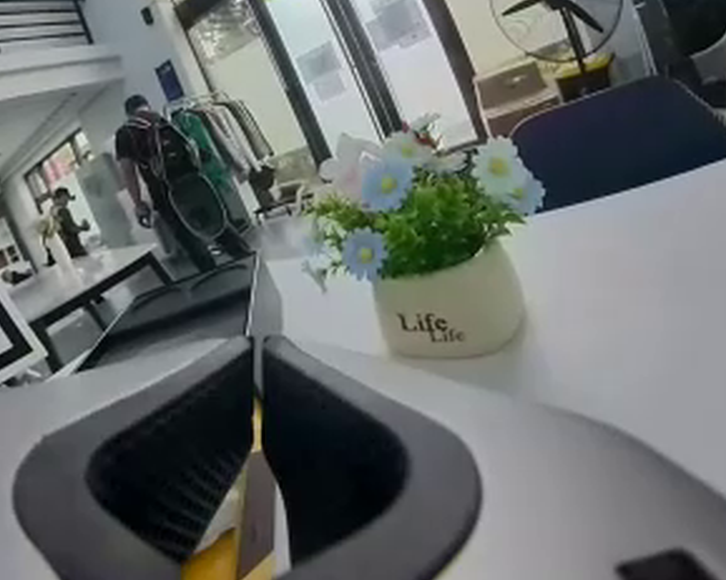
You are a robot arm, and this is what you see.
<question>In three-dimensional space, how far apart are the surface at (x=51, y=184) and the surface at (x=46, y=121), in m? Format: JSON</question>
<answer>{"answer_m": 1.46}</answer>
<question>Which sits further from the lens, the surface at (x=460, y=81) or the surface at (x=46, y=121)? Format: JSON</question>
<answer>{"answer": "surface at (x=46, y=121)"}</answer>
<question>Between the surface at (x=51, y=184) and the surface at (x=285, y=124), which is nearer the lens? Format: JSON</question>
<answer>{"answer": "surface at (x=285, y=124)"}</answer>
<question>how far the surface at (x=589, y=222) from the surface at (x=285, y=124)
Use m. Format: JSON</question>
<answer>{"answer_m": 3.62}</answer>
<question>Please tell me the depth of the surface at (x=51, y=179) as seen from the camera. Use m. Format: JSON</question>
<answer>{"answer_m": 4.90}</answer>
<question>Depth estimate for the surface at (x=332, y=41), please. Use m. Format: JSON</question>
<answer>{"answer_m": 2.93}</answer>
